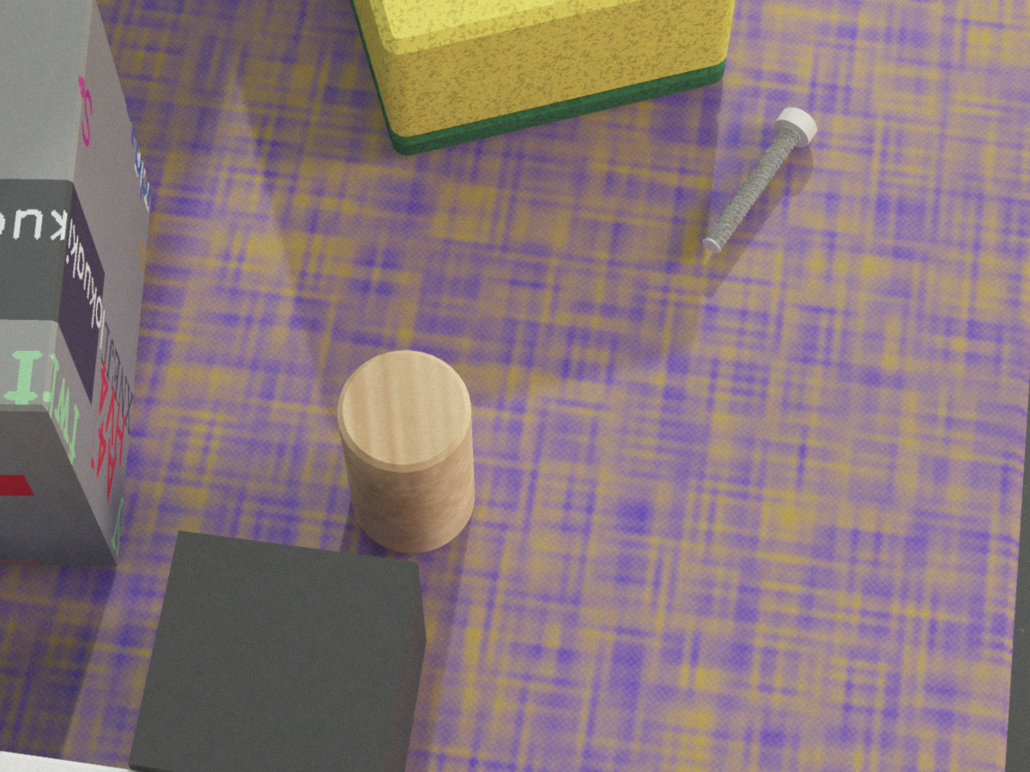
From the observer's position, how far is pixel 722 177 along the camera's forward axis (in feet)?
1.470

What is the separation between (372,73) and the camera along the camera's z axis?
17.81 inches

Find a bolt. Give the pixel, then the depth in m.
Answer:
[788, 136], 0.445 m

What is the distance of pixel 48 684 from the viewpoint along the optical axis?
1.331 ft

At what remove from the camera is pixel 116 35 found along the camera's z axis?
462 millimetres

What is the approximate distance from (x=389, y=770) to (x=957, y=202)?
6.32 inches

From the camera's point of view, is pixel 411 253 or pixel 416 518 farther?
pixel 411 253

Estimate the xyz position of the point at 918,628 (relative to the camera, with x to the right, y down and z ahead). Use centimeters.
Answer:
(7.1, 4.3, 41.0)

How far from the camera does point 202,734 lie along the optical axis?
36.2 centimetres

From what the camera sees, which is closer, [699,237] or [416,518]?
[416,518]

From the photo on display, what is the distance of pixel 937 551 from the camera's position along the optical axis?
16.37 inches

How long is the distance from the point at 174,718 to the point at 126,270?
9.3 cm

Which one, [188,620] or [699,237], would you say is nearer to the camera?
[188,620]

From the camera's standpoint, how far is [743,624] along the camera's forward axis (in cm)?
41.0

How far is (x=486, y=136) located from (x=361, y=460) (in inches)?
3.65

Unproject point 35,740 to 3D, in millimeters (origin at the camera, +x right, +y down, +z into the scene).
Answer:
(-82, 61, 402)

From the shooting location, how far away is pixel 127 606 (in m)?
0.412

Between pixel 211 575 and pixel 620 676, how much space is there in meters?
0.077
